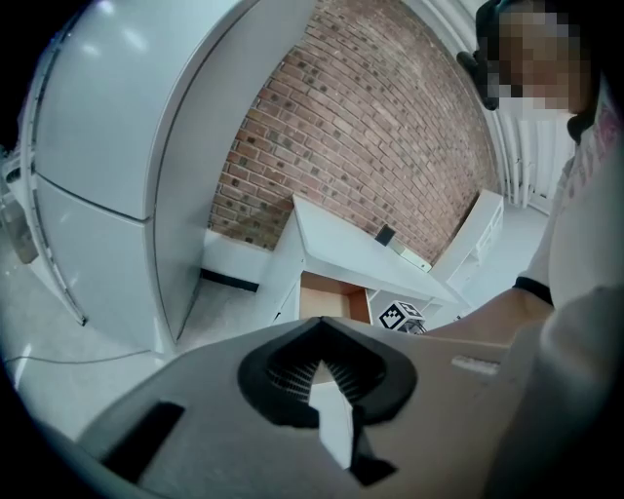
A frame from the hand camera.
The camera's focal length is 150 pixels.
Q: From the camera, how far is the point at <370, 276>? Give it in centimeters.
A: 37.5 centimeters
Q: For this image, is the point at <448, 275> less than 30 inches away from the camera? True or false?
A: false
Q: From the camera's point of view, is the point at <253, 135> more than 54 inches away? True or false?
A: false
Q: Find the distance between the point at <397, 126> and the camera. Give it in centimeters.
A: 70.5 centimeters
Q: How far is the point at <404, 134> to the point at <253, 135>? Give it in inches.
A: 36.4 inches
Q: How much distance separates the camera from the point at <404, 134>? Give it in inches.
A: 29.3 inches
